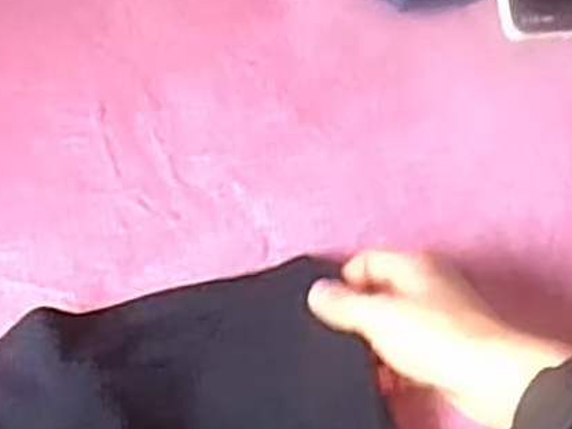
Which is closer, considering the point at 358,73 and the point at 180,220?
the point at 180,220

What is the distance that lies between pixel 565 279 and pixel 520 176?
0.245 ft

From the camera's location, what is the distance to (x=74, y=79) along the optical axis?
2.047 feet

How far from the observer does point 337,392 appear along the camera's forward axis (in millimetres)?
501

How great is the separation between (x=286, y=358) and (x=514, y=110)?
0.247 m

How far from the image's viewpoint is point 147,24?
0.656m

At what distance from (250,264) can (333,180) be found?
0.082m

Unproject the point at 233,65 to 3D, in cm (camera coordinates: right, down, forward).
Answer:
(-3.6, -10.1, 64.5)

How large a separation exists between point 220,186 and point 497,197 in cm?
17.1

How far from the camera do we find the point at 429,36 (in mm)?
663

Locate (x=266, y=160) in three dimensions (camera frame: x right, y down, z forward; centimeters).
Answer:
(-1.2, -3.5, 60.3)

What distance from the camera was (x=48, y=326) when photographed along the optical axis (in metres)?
0.502

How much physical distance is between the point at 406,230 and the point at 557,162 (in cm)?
11.6

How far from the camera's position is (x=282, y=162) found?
60.3cm

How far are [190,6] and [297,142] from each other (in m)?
0.136

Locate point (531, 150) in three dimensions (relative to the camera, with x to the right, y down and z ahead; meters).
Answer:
(0.159, -0.042, 0.618)

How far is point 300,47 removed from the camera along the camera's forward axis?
0.656 metres

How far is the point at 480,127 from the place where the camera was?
0.625 m

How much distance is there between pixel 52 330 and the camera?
0.501m
